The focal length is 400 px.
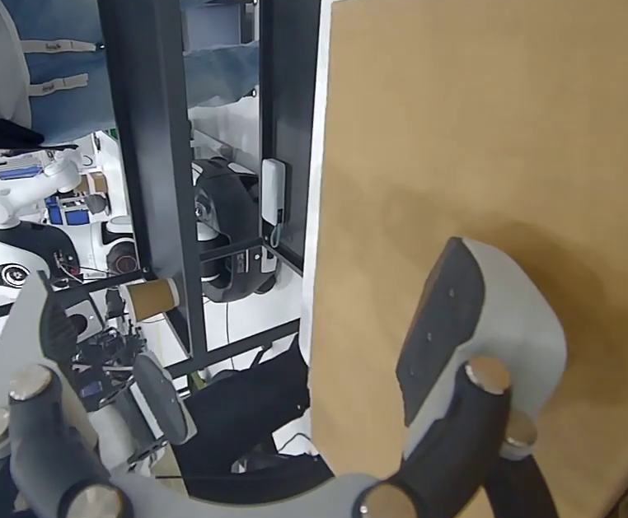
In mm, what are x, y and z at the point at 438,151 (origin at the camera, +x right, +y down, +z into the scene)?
(36, -30, 119)

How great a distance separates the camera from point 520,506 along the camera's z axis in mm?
77

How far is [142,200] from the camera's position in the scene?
0.700 meters

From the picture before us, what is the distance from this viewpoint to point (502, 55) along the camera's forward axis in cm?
9.7

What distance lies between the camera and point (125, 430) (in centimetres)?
26.0

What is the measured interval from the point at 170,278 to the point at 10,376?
0.619 metres

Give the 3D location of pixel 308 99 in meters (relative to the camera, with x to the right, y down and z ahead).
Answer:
(-0.014, -0.312, 0.795)

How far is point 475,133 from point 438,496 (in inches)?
3.30

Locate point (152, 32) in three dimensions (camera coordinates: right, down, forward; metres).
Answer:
(-0.198, -0.272, 0.446)

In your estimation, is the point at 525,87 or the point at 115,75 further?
the point at 115,75

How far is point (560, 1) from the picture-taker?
84 millimetres

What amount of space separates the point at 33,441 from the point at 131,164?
719 mm

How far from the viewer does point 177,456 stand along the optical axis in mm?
798

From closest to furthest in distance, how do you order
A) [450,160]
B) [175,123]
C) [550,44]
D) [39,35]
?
[550,44] → [450,160] → [175,123] → [39,35]

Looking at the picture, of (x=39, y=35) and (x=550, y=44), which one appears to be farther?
(x=39, y=35)

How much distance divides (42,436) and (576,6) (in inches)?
5.31

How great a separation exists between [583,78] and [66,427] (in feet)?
0.406

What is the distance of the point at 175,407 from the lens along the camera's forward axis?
0.246 metres

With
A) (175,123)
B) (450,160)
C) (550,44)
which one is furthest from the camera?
(175,123)

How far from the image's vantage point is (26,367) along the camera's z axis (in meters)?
0.078

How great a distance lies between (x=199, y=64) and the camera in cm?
90.2

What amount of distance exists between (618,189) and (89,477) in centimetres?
11.1

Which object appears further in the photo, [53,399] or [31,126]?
[31,126]
